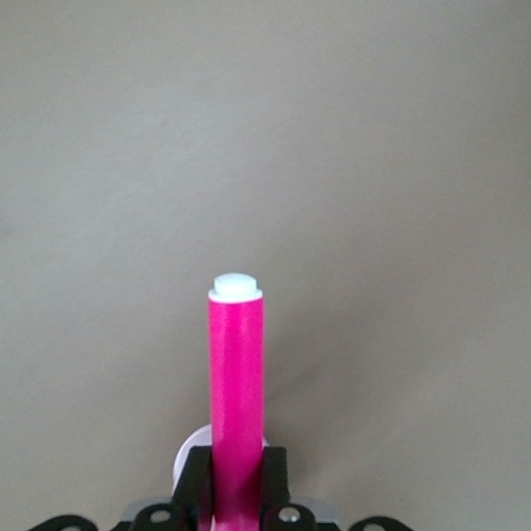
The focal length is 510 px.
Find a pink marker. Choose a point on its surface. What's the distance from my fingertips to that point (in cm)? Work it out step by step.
Where the fingertips would meet: pixel (236, 477), depth ≈ 16.4 cm
Pink marker: pixel (236, 300), depth ≈ 13.6 cm
Ahead = object depth - fingertip depth = 13.6 - 16.4 = -2.8 cm
Right of the fingertips ≈ 0.2 cm
Down from the fingertips ≈ -5.8 cm
Total distance = √(ahead² + right² + down²) = √((-2.8)² + 0.2² + (-5.8)²) = 6.4 cm
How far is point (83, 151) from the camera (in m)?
0.378
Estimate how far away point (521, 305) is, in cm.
43.5
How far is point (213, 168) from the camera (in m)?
0.391
